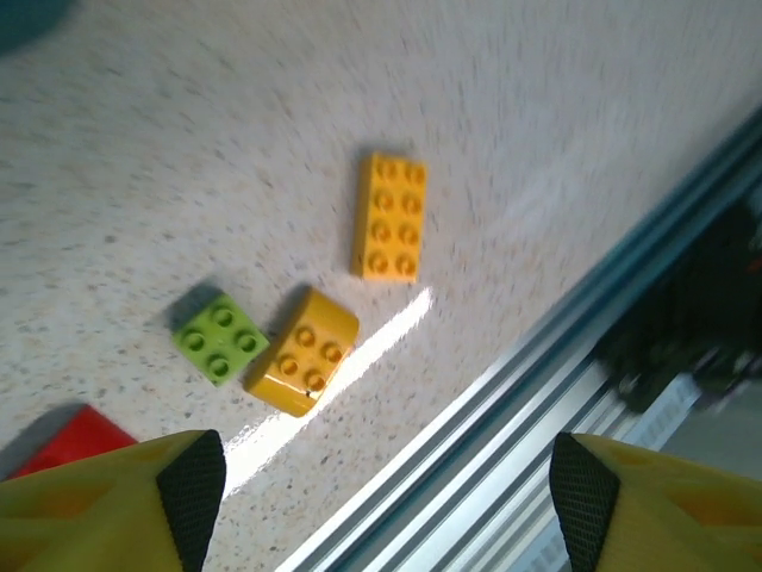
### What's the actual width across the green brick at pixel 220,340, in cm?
about 3.1 centimeters

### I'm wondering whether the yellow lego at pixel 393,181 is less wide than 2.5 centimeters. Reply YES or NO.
NO

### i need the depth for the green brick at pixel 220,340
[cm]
about 21.1 centimeters

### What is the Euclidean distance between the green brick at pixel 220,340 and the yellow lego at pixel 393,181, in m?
about 0.115 meters

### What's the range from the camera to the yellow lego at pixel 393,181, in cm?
about 23.9 centimeters

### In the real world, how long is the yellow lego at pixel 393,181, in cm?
about 6.2 centimeters

